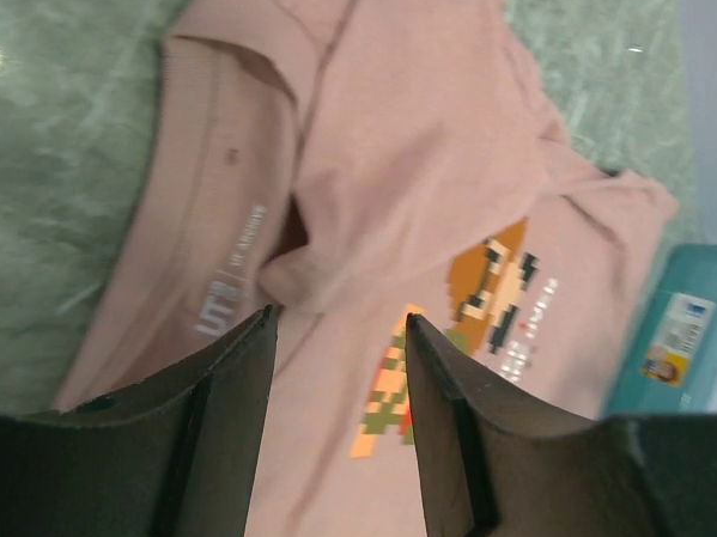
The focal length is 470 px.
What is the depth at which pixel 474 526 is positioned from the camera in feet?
0.221

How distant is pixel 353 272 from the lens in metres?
0.229

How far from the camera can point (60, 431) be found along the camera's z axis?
0.143 ft

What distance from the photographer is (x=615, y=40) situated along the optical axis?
372mm

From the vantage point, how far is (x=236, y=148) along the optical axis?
0.563 ft

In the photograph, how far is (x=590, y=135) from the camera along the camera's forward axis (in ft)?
1.264

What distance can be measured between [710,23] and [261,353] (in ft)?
1.802

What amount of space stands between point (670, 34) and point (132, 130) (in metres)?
0.516

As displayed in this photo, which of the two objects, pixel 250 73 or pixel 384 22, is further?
pixel 384 22

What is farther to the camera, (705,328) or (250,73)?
(705,328)

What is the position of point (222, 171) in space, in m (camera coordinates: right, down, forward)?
(-0.050, -0.035, 0.170)

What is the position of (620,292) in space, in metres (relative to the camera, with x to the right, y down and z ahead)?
(0.310, 0.028, 0.551)

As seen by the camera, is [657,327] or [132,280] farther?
[657,327]

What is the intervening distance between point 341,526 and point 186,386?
0.241 metres

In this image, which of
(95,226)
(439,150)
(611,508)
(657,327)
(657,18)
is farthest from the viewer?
(657,327)

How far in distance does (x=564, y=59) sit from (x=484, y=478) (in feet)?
1.120

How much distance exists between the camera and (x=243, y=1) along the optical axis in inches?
6.03

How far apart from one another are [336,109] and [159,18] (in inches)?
2.96

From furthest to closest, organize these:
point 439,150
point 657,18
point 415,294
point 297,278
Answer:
1. point 657,18
2. point 415,294
3. point 439,150
4. point 297,278

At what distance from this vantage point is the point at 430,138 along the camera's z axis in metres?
0.245

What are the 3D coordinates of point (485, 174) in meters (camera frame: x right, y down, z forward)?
(0.076, -0.056, 0.279)

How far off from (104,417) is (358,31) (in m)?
0.182

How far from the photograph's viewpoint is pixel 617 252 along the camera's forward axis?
50.4 centimetres
